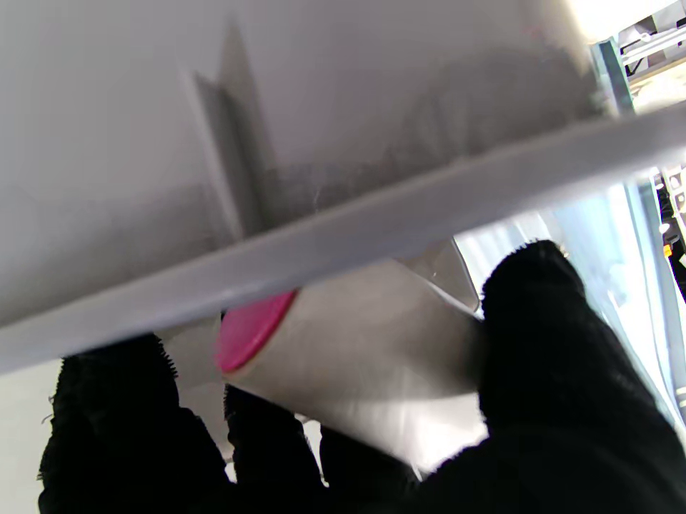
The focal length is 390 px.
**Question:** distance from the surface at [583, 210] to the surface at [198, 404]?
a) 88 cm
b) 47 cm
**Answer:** a)

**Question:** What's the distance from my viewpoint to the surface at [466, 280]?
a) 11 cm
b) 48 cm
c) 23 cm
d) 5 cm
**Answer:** b)

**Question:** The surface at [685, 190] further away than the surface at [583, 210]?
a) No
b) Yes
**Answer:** b)

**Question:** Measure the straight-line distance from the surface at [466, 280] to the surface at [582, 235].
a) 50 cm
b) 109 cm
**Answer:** a)

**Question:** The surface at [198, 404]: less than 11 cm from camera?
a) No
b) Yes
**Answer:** a)

